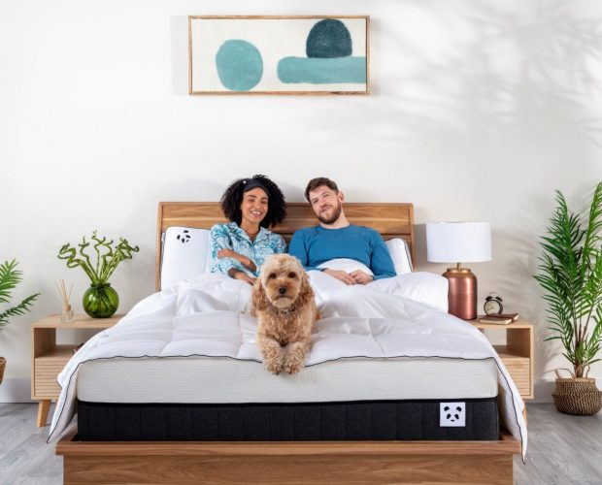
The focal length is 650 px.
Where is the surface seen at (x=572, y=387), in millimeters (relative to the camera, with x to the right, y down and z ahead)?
(1600, 856, 3846)

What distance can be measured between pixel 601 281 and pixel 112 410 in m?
3.01

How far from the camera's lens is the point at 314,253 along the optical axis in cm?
383

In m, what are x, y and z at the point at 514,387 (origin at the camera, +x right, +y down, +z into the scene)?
(0.74, 0.51, 2.28)

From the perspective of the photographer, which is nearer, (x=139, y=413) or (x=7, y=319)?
(x=139, y=413)

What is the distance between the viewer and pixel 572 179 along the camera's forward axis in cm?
427

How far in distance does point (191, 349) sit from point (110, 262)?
1.94 metres

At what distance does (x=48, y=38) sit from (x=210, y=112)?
113cm

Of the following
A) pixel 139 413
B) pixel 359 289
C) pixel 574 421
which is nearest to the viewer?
pixel 139 413

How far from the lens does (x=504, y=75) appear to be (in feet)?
14.0

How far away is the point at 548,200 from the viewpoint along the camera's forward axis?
426cm

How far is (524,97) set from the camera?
4262 millimetres

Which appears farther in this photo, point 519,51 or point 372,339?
point 519,51

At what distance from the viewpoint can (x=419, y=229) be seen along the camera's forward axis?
14.0 ft

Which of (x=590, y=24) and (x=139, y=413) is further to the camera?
(x=590, y=24)

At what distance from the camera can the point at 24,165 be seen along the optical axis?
13.8 ft

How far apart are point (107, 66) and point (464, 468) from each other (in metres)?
3.30

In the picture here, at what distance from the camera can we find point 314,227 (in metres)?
3.97

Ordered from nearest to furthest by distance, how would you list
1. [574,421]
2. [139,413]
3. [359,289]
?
[139,413] < [359,289] < [574,421]

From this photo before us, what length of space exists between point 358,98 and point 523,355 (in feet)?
6.23

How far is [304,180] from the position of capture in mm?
4270

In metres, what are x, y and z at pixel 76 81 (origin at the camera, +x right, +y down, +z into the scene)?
(-1.45, -1.04, 4.20)

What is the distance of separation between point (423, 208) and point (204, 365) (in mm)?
2450
